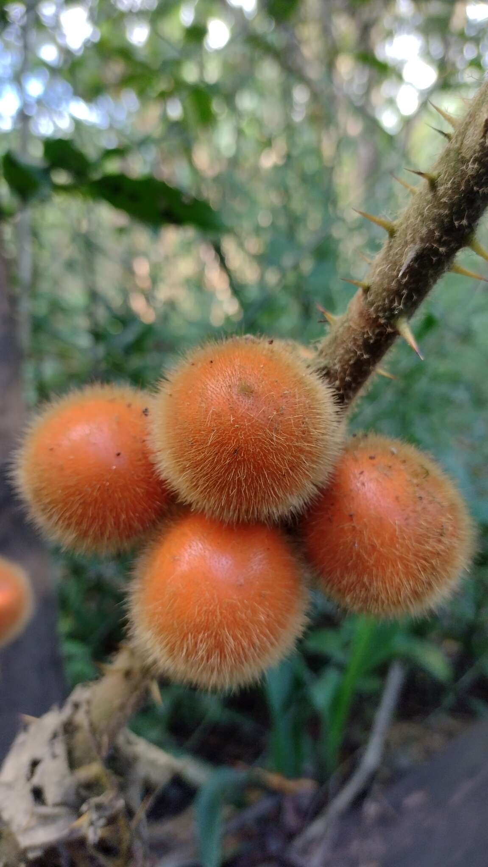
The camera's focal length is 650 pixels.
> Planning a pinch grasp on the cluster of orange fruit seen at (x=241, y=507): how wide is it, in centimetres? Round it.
About 9 cm.
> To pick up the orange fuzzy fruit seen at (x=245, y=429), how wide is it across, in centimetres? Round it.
Maybe 3 cm.
